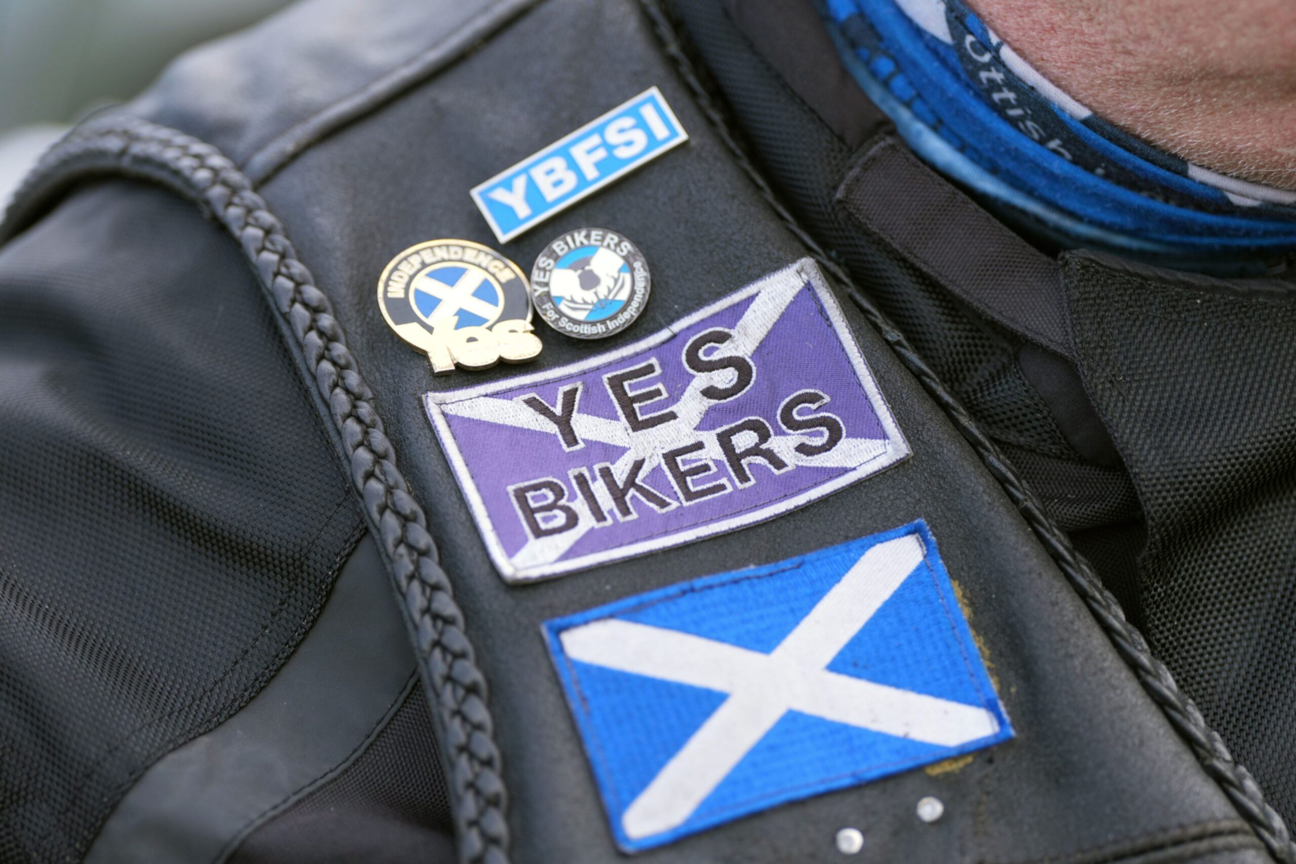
(1) What's the distance from my viewpoint to the blue and white flag patch at <774, 684>? Give it in millimetres. Number only.
Solution: 277
(2) Give your best guess for how wide the round independence pin badge at <459, 304> is. Give it in millimetres. Number only.
Solution: 26
(3) Tell me the distance between the camera and the round independence pin badge at <459, 304>. Give it in millimetres. Number only.
Solution: 310
